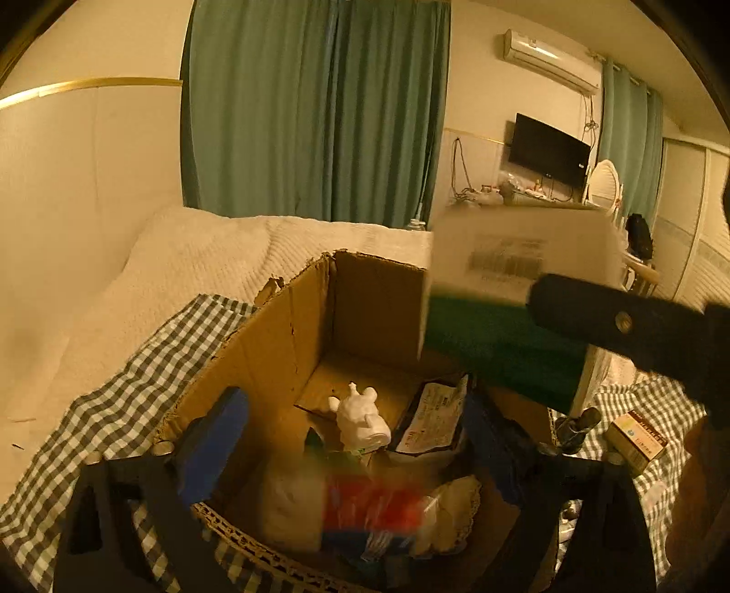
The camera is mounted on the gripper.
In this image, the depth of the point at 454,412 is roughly 26.6cm.
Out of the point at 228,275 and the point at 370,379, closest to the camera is the point at 370,379.
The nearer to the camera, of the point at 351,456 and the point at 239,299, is the point at 351,456.
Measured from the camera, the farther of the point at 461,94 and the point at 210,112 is the point at 461,94.
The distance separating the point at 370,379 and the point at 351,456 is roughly 10.9cm.
